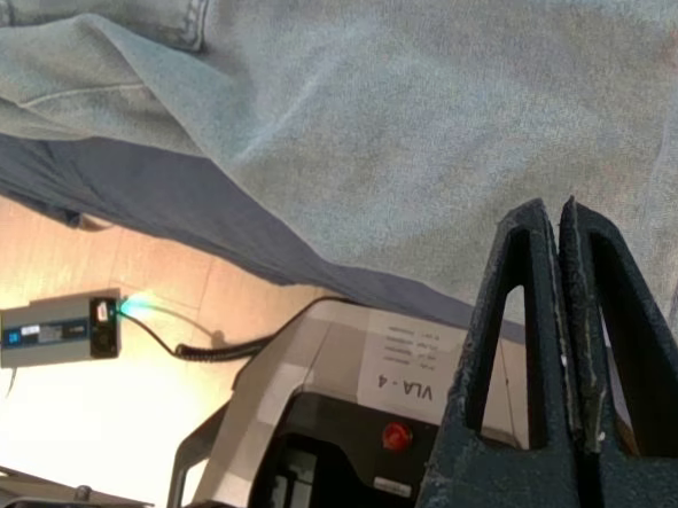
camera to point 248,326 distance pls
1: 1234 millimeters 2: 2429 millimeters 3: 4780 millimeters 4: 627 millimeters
1
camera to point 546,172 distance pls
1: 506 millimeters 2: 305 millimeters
2
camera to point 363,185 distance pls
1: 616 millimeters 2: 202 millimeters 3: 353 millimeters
3
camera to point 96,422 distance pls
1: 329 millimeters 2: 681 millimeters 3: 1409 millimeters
3
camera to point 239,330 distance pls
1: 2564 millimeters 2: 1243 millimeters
2
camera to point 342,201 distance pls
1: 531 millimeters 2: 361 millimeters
2
